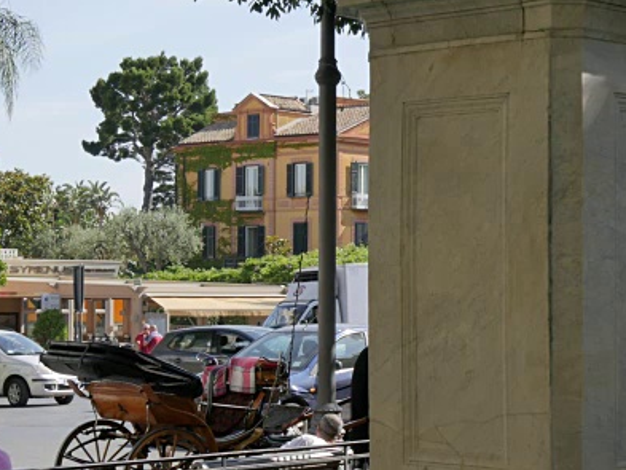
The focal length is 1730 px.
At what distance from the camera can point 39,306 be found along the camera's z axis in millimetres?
66684

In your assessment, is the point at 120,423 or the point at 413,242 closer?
the point at 413,242

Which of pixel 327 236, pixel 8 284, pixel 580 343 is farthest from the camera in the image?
pixel 8 284

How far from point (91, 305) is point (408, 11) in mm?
64028

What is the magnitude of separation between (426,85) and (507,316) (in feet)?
2.70

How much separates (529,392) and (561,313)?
28cm

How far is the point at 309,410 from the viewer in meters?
17.0

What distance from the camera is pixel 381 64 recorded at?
5.82m

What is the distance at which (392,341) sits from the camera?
227 inches

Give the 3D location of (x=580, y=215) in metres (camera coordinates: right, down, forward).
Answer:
(0.83, -0.06, 5.32)

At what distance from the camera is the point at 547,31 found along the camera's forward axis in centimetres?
534

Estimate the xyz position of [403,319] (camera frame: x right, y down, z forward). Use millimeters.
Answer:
(302, 281, 5728)

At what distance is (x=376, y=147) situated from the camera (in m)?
5.82

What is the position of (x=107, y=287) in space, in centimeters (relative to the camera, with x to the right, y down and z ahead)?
(-779, 199, 6582)

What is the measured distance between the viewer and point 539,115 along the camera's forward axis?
536 centimetres

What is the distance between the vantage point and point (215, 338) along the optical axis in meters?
32.0

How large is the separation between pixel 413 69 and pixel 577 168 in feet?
2.33

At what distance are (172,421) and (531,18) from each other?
10.6 m

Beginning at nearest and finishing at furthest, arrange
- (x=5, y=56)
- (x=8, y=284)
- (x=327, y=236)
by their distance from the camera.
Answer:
(x=327, y=236) → (x=5, y=56) → (x=8, y=284)

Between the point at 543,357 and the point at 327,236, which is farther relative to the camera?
the point at 327,236

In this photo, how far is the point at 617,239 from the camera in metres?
5.43

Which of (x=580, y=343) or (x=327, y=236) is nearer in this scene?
(x=580, y=343)

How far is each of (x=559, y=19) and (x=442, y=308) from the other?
3.34 ft
